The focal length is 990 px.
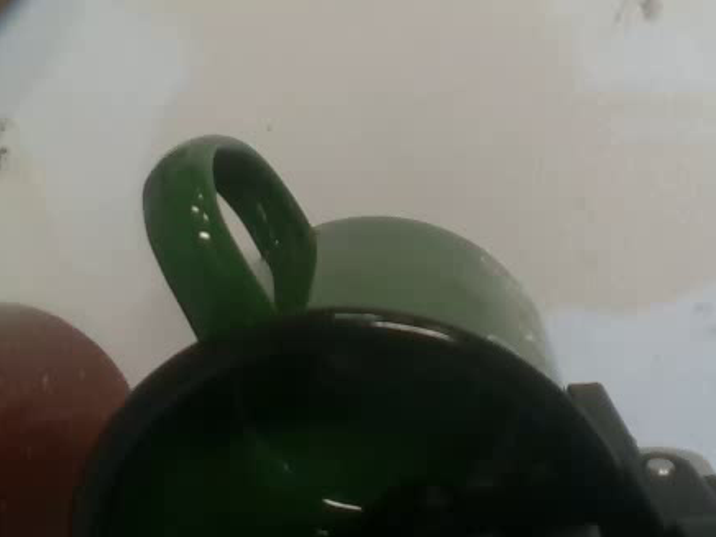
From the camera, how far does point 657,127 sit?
0.243 meters

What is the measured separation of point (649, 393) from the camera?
9.61 inches

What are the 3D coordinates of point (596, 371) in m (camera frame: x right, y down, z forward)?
(0.060, 0.026, 0.246)

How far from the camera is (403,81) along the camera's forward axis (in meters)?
0.256

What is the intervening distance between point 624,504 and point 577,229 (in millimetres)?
124

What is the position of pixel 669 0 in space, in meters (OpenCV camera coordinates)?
(0.076, -0.065, 0.242)

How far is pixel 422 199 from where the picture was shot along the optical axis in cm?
25.5

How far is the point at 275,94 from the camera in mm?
263

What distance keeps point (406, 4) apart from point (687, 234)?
0.091 metres

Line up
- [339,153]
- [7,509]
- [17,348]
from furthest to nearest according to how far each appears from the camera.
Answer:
[339,153], [17,348], [7,509]

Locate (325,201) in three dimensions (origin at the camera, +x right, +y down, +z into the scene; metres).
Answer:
(-0.008, -0.018, 0.260)

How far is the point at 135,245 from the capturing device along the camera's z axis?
0.891 ft

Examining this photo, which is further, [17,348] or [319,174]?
[319,174]

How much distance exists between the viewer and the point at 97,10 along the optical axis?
0.273m

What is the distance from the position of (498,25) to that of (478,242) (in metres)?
0.055

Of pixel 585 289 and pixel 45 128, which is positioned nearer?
pixel 585 289

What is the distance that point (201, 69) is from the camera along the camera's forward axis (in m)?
0.267

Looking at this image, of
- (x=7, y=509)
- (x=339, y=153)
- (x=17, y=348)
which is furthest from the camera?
(x=339, y=153)

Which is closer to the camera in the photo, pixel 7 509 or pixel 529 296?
pixel 7 509

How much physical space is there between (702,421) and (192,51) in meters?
0.162

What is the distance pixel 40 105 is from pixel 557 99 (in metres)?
0.140

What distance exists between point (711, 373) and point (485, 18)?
0.343 feet

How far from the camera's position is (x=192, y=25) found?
26.8cm
